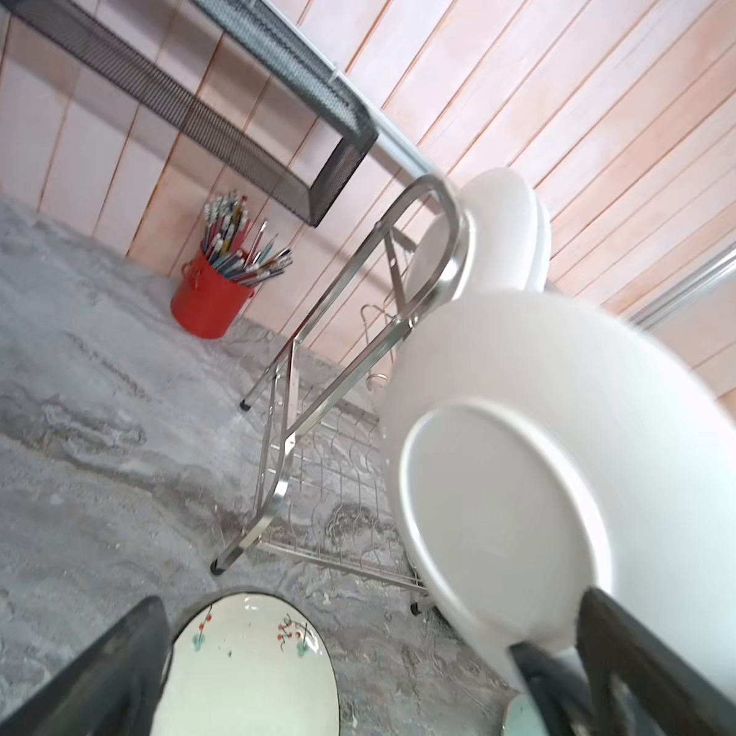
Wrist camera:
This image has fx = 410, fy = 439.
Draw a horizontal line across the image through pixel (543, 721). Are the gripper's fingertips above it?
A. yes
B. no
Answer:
A
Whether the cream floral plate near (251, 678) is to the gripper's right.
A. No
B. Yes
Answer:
A
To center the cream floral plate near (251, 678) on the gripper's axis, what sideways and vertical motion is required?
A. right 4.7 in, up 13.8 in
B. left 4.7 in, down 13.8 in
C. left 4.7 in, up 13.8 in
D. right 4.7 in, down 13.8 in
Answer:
B
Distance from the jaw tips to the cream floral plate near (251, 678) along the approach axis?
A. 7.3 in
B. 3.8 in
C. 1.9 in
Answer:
A
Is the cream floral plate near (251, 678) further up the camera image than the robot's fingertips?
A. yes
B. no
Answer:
B
